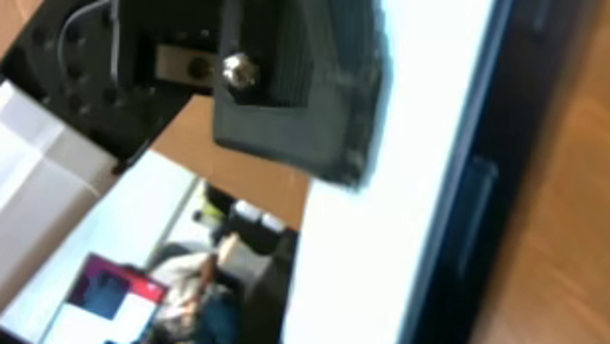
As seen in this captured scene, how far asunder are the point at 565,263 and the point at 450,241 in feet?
2.06

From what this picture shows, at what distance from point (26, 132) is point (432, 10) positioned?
22.8 cm

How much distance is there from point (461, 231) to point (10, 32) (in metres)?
0.88

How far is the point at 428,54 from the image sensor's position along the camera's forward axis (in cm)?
6.8

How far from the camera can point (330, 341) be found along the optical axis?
9.5 centimetres

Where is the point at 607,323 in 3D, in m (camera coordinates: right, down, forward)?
(0.262, 0.132, 0.530)

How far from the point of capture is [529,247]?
70.6cm

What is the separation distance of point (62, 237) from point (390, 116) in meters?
0.24

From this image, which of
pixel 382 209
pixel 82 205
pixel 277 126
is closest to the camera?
pixel 382 209

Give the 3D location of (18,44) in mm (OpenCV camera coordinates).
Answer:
(-100, -45, 244)

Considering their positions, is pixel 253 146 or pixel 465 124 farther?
pixel 253 146

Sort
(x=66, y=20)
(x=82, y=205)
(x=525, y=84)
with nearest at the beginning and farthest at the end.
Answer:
(x=525, y=84), (x=66, y=20), (x=82, y=205)

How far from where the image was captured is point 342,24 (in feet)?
0.29

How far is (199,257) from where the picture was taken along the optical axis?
383.1 cm

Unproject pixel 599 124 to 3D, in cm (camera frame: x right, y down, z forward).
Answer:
(33.5, -5.4, 69.3)

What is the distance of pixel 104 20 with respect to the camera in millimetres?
232

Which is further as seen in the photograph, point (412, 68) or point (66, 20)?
point (66, 20)

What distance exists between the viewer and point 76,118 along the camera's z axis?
0.26m

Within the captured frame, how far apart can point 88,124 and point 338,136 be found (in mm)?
190

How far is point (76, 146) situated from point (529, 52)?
23.2 cm

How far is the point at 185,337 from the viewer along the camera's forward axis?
9.564 ft

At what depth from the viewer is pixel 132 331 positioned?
262.6 centimetres
